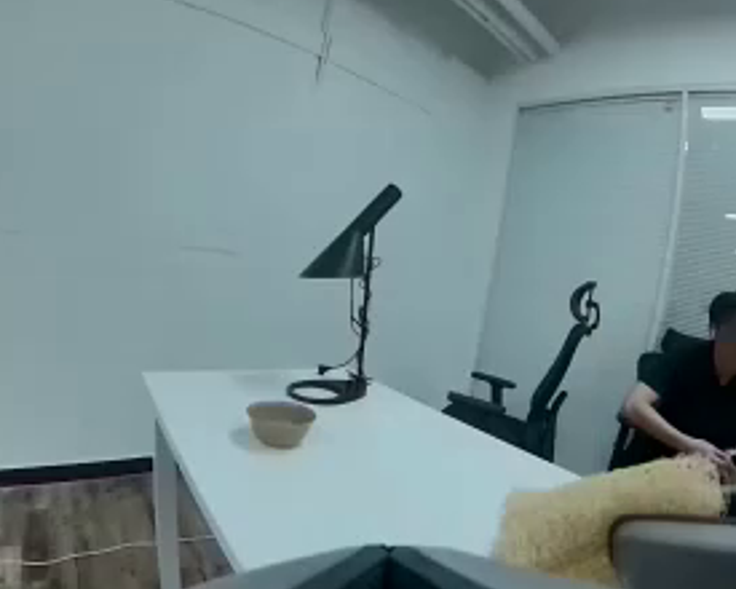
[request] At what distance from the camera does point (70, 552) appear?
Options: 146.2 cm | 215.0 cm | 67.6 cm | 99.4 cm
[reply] 99.4 cm
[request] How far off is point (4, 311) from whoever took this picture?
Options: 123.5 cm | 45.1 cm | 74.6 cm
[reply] 123.5 cm
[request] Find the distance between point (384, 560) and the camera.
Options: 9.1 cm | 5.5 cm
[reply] 9.1 cm
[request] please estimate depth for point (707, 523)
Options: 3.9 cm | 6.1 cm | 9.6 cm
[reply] 9.6 cm
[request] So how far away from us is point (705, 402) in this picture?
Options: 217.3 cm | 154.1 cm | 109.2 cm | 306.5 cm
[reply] 109.2 cm
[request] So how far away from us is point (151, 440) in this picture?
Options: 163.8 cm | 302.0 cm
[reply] 163.8 cm
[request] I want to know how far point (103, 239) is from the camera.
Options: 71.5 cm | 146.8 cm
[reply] 146.8 cm
